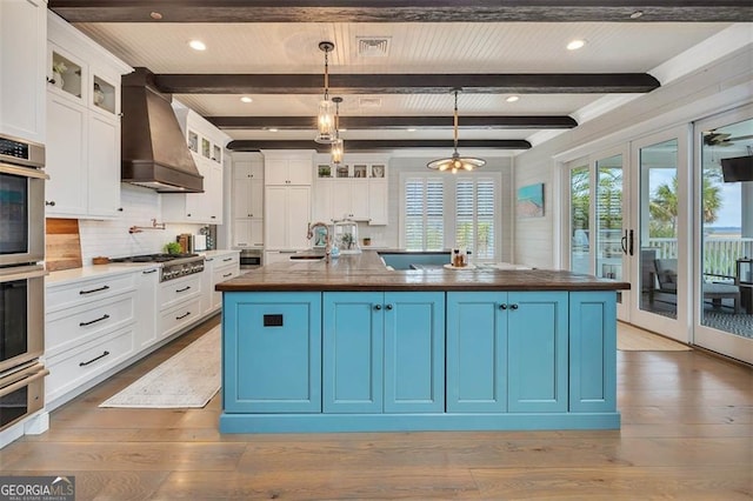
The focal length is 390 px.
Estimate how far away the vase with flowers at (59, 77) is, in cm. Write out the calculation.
Edges: (62, 62), (57, 87)
Physical size ≈ 19.2 cm
Apparent size = √((62 - 57)² + (87 - 62)²) = 25 px
Depth = focal length × physical size / apparent size = 390 × 19.2 / 25 = 299.5 cm
